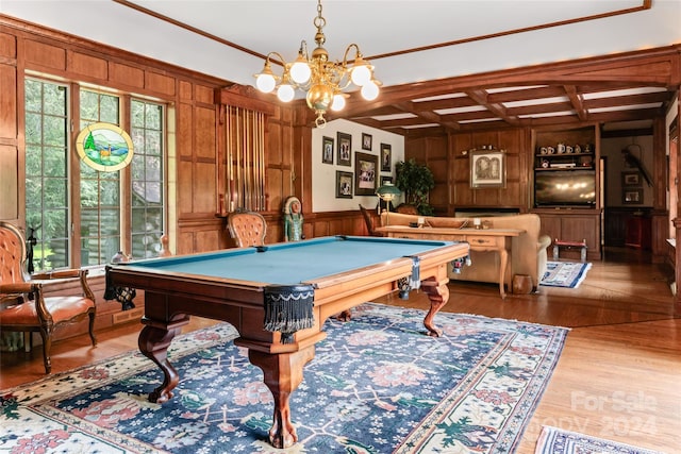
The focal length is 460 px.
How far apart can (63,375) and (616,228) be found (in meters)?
12.4

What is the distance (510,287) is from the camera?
600 centimetres

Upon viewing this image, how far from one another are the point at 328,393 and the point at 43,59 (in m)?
3.81

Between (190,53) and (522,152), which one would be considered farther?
(522,152)

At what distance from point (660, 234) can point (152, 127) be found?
876 centimetres

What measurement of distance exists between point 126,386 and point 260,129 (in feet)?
13.9

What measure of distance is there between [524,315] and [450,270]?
65.9 inches

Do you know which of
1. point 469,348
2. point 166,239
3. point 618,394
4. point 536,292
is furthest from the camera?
point 536,292

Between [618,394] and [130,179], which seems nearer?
[618,394]

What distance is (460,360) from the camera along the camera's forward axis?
134 inches

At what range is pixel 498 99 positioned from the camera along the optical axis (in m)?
7.28

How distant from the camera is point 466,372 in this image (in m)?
3.17

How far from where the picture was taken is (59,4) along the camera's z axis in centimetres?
405

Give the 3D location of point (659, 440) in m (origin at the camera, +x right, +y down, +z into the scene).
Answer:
(1.57, 1.05, 2.25)

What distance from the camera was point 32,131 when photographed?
13.4ft

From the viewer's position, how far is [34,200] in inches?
161

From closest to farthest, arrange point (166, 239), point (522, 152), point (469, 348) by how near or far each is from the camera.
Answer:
point (469, 348) → point (166, 239) → point (522, 152)

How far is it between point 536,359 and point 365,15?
352 centimetres

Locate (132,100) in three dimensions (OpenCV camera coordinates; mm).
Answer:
(-2246, -1367, 4926)

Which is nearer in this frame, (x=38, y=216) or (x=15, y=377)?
(x=15, y=377)

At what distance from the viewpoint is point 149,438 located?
7.51ft

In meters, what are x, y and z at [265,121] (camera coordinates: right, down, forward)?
(-1.08, -1.52, 6.57)

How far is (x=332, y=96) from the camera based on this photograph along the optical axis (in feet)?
11.8
